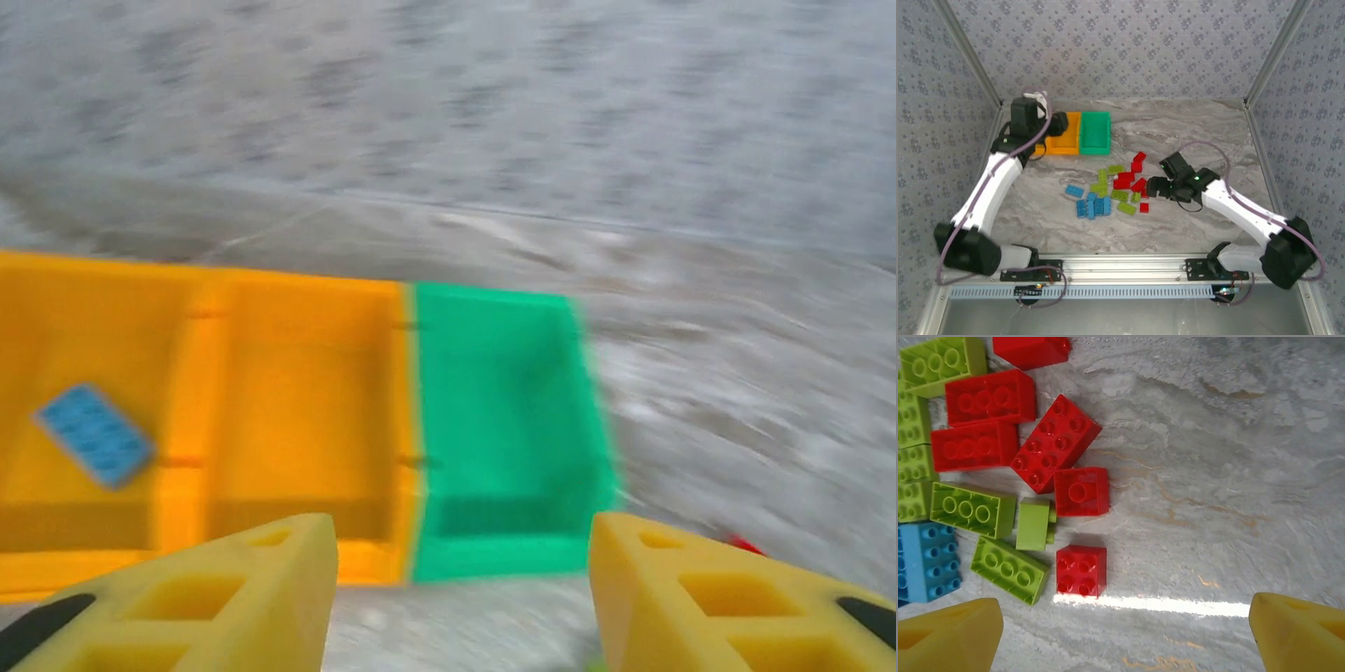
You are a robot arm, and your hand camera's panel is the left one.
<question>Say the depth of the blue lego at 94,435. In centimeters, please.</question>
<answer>32.1 centimeters from the camera.</answer>
